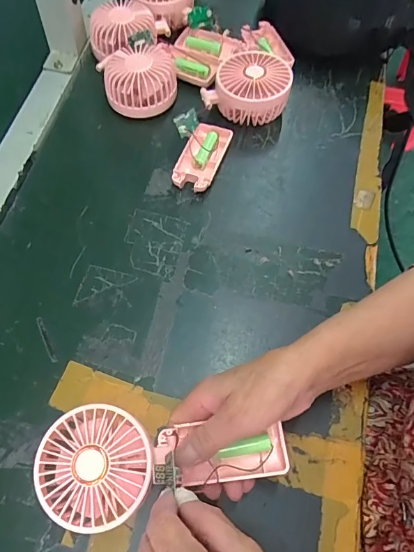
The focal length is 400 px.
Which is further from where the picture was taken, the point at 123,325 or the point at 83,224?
the point at 83,224

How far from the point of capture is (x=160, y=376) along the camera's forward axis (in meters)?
0.357

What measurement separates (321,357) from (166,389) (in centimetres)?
14.3

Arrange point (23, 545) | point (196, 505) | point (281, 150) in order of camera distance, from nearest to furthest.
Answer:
point (196, 505), point (23, 545), point (281, 150)

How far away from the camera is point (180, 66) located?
0.565 meters

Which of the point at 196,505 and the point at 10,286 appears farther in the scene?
the point at 10,286

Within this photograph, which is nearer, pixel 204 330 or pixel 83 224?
pixel 204 330

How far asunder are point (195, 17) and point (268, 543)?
0.641 metres

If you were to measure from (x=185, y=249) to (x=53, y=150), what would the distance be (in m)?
0.221

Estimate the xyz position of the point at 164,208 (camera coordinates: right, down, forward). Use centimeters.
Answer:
(-5.0, -7.4, 45.9)

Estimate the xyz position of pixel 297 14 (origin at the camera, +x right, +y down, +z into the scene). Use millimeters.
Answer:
(116, -340, 579)

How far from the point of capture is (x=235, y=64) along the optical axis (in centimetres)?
51.7

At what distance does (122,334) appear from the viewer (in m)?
0.376

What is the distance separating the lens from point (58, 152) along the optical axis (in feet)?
1.648

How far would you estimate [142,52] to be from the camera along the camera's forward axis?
52.9 centimetres

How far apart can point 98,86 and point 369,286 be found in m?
0.442

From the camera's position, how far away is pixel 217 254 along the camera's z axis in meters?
0.429

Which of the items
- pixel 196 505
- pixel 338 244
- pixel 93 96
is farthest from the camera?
pixel 93 96

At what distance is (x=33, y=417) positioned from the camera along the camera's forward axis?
0.330 m

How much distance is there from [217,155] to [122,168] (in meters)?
0.117

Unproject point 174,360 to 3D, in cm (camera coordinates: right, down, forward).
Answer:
(-3.1, 8.1, 36.6)

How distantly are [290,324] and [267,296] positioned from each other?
37 millimetres

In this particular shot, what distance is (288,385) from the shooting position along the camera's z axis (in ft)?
0.889
